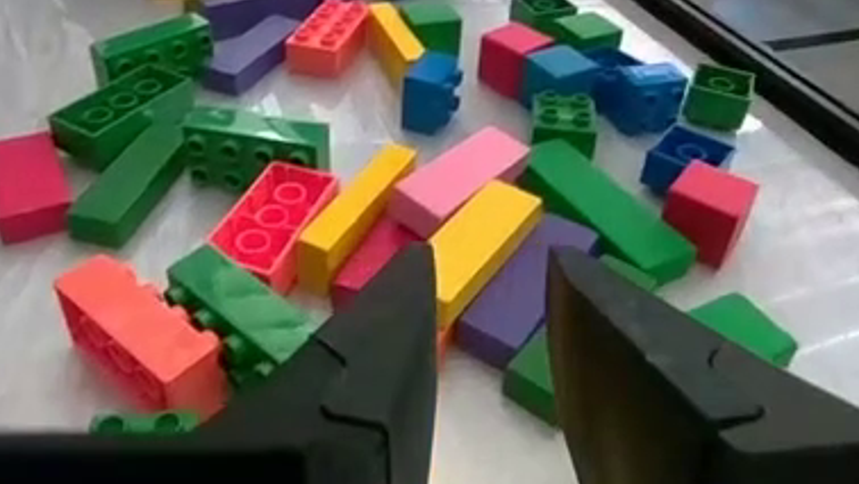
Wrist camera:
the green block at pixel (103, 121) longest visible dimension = 7.2 centimeters.
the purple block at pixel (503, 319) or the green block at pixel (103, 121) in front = The purple block.
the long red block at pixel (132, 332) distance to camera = 23.5 centimeters.
